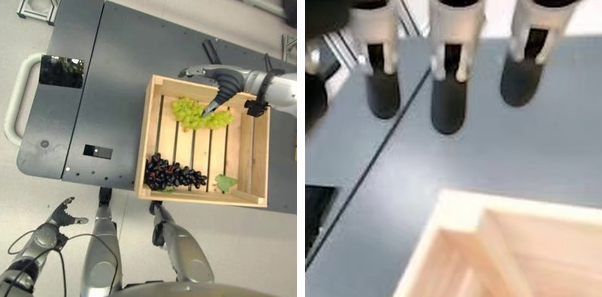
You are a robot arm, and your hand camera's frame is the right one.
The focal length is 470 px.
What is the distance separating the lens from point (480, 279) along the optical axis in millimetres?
377

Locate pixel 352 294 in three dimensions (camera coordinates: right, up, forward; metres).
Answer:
(-0.106, -0.154, 0.473)

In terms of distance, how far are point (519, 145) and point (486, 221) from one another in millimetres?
235

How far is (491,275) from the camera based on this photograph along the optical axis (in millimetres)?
364

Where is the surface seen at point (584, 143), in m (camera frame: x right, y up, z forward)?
(0.133, 0.002, 0.521)

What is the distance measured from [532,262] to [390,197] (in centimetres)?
24.1

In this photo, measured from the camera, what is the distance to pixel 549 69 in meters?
0.621

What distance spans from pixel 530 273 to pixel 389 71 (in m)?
0.264

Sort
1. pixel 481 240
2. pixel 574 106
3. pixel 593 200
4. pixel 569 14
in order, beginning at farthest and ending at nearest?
1. pixel 574 106
2. pixel 593 200
3. pixel 481 240
4. pixel 569 14

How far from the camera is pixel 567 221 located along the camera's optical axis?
0.304 metres

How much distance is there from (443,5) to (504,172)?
0.401m

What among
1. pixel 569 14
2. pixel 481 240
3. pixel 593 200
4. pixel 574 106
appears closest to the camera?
pixel 569 14

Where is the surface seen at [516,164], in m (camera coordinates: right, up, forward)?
(0.067, -0.019, 0.529)

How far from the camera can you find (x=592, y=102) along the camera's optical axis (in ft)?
1.835

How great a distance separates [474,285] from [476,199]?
0.088 metres

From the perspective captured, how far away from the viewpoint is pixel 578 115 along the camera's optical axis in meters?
0.553

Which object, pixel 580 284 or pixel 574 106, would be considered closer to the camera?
pixel 580 284

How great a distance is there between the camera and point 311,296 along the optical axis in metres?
0.488

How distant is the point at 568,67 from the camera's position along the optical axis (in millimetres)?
613

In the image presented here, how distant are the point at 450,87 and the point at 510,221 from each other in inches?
7.09

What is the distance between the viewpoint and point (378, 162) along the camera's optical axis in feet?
1.998

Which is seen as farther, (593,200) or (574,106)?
(574,106)

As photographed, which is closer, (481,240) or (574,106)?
(481,240)
